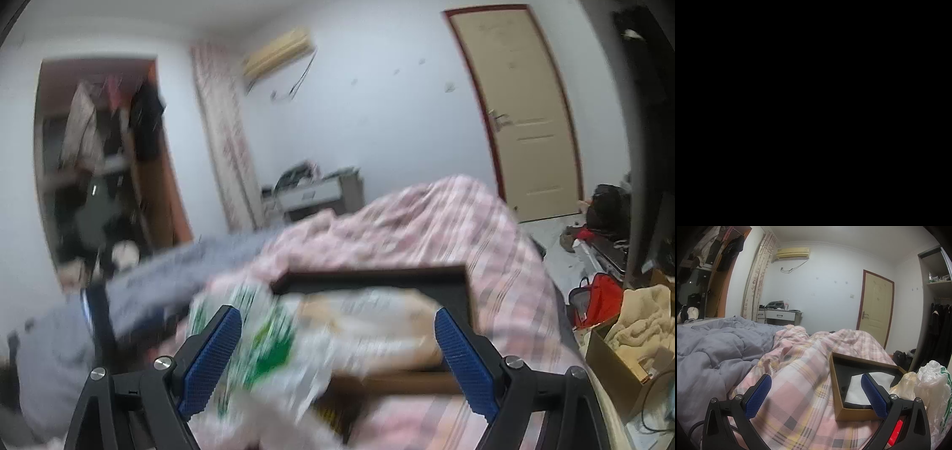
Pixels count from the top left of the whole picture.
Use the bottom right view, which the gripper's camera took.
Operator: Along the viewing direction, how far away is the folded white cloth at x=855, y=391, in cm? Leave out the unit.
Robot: 17.4
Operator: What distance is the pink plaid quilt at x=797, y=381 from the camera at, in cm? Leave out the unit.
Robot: 14.3
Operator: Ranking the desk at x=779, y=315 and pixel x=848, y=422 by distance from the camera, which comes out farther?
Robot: desk at x=779, y=315
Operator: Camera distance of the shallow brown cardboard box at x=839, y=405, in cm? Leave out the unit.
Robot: 13.8
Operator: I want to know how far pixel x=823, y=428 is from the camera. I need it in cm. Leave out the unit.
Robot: 11.5
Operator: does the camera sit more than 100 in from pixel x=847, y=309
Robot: No
